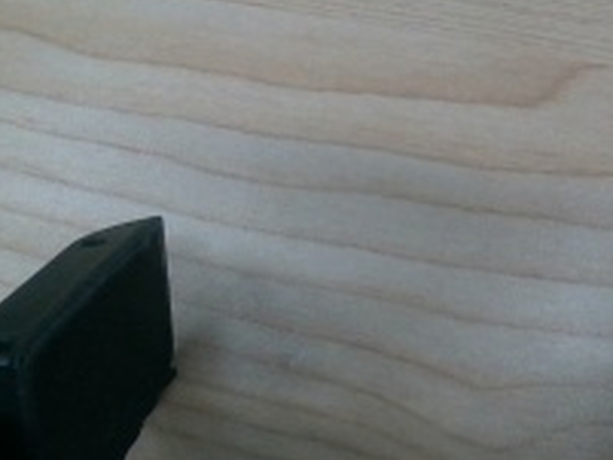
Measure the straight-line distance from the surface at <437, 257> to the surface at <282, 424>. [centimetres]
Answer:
3.6 cm
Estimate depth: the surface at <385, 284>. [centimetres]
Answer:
10.7 cm
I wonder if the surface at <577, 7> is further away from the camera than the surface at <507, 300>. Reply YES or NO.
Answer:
YES
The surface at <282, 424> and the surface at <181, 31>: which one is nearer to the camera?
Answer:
The surface at <282, 424>
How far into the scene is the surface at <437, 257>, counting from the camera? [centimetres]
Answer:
10.8 cm
